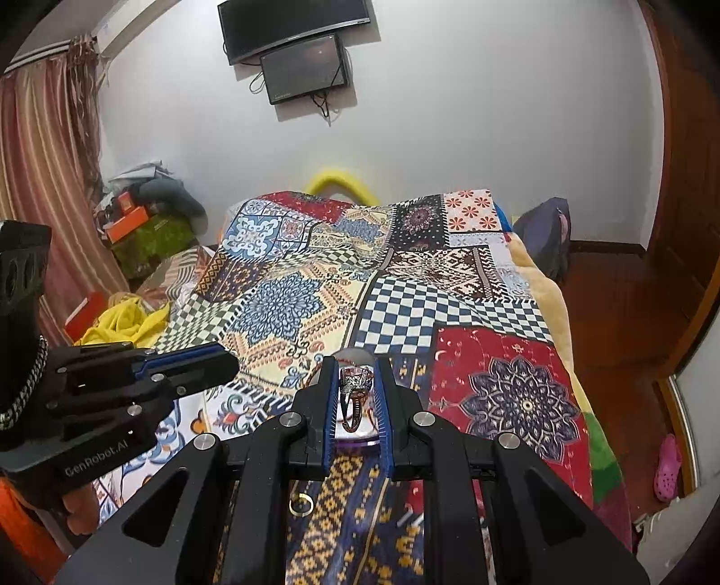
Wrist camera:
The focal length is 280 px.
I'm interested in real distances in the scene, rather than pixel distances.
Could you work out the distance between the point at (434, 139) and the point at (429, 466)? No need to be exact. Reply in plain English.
A string stretched from the point at (434, 139) to the point at (429, 466) would measure 137cm.
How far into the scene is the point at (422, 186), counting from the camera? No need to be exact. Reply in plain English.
The point at (422, 186) lies at roughly 128cm from the camera.
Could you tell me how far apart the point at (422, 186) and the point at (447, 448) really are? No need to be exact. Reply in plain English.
In the real scene, the point at (422, 186) and the point at (447, 448) are separated by 140cm, point to point.
